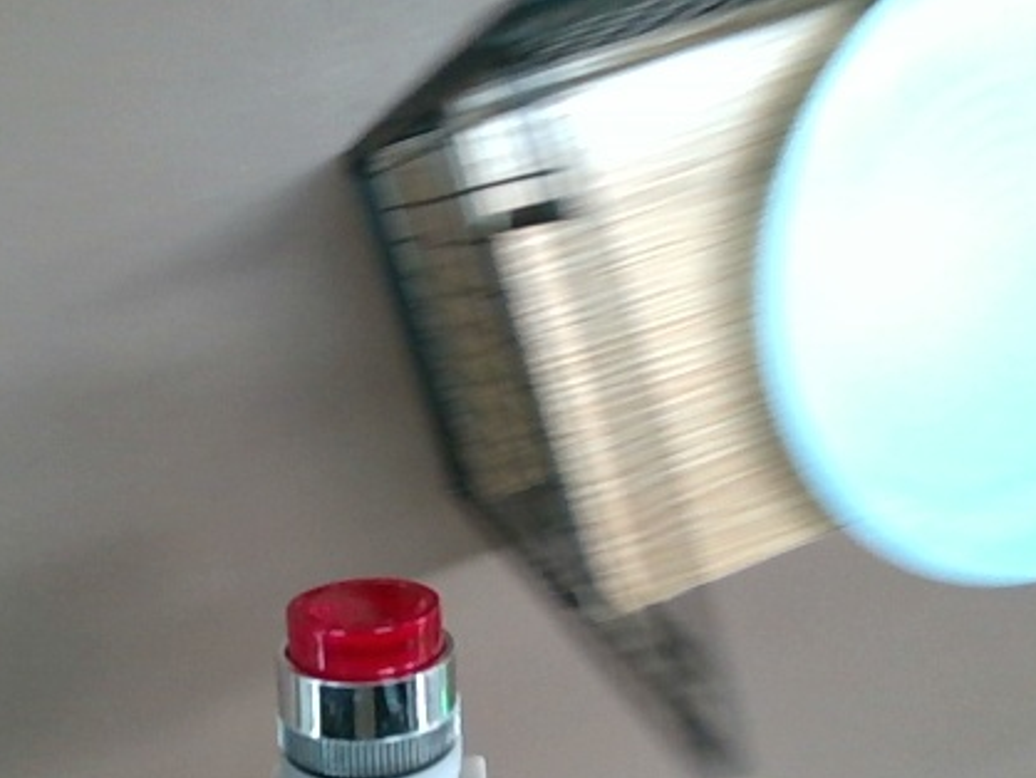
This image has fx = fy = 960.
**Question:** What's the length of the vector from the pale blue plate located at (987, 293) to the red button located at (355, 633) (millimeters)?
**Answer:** 237 millimetres

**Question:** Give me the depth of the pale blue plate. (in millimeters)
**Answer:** 281 millimetres

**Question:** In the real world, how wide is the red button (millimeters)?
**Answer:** 23 millimetres

